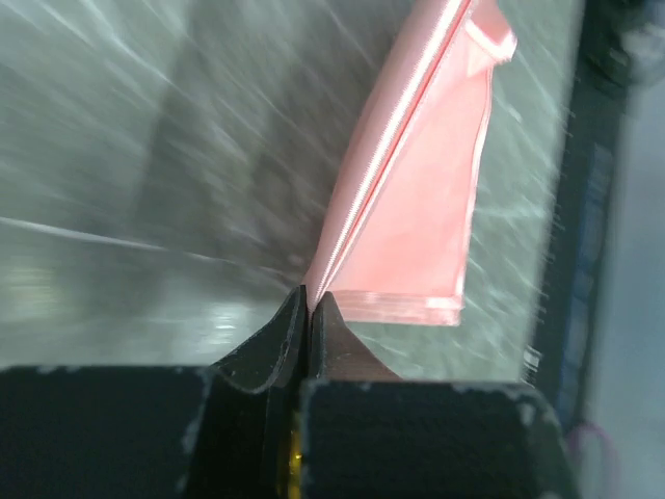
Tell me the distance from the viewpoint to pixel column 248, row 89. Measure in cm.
22.6 cm
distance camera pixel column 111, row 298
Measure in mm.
195 mm
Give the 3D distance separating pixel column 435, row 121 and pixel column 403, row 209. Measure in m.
0.071 m
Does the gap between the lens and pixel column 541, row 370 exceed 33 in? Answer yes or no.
No
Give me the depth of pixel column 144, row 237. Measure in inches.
7.9 in
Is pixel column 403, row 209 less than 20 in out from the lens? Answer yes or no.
Yes
